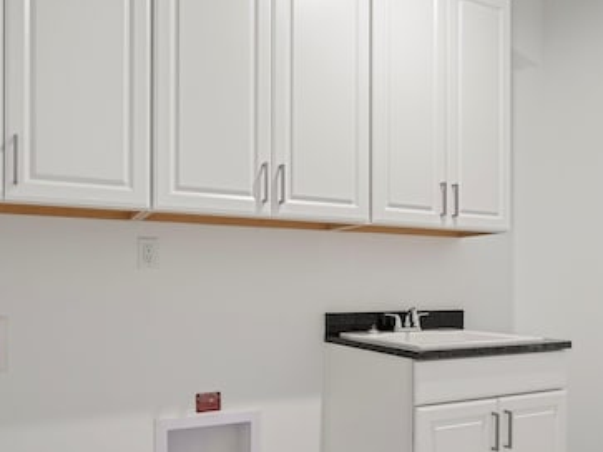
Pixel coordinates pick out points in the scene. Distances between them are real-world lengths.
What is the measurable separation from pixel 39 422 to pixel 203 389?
0.60 meters

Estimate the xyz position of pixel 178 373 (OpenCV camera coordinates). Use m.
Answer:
(-0.49, 0.58, 2.15)

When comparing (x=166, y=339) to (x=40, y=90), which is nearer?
(x=40, y=90)

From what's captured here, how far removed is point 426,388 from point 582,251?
155 centimetres

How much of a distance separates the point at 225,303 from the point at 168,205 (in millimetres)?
586

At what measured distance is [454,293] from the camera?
9.36ft

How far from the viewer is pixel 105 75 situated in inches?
71.0

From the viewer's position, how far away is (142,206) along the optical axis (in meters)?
1.81

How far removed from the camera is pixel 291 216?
6.78 ft

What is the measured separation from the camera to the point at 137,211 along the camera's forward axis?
6.18 feet

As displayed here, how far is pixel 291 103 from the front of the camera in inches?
82.4

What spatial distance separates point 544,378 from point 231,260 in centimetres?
135

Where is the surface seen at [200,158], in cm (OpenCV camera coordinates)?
(-34, -22, 192)

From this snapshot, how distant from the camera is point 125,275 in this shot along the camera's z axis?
211 cm

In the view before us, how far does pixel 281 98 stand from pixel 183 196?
0.52 metres

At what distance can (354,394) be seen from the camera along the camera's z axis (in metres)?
2.22

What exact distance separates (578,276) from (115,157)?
2.42m

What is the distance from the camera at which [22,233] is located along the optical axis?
1.97 metres

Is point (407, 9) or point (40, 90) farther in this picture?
point (407, 9)

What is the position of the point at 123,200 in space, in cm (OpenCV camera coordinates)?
(-56, -8, 179)

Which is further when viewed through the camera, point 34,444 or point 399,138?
point 399,138
